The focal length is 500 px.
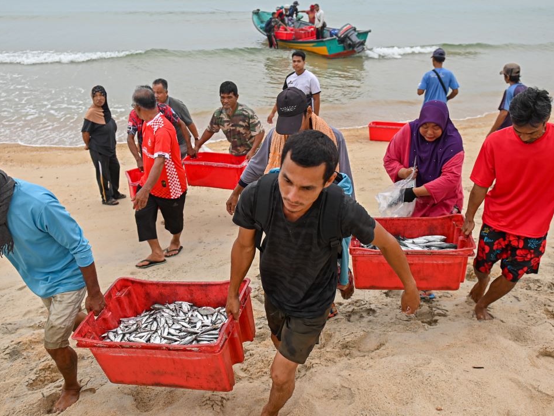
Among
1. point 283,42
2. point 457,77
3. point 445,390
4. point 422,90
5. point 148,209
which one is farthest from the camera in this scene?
point 283,42

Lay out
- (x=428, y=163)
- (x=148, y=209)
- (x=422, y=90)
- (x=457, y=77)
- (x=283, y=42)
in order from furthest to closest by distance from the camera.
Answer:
(x=283, y=42)
(x=457, y=77)
(x=422, y=90)
(x=148, y=209)
(x=428, y=163)

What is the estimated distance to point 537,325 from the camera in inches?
168

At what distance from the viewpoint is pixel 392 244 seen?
284cm

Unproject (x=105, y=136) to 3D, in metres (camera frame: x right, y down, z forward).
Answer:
(-2.54, -1.06, 7.39)

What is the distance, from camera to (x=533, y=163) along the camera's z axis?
3611mm

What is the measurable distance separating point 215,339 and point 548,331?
274 centimetres

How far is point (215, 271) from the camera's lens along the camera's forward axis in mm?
5770

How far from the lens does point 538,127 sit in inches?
135

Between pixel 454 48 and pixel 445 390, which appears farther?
pixel 454 48

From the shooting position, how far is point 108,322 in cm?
370

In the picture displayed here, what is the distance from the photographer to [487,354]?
3925mm

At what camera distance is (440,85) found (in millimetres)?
8572

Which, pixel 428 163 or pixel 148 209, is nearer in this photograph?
pixel 428 163

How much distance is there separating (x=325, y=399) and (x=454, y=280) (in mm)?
1377

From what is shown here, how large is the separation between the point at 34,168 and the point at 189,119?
170 inches

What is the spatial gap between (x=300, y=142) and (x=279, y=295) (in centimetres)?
107

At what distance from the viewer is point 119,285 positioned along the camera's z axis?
3935 millimetres

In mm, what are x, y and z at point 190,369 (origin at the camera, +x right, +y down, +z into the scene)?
(-548, 1014, 3214)

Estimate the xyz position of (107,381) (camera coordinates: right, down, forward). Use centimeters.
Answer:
(-130, 133, 393)

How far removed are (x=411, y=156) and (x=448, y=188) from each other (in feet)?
1.51

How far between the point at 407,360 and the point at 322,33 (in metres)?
19.7

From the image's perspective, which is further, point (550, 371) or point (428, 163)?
point (428, 163)
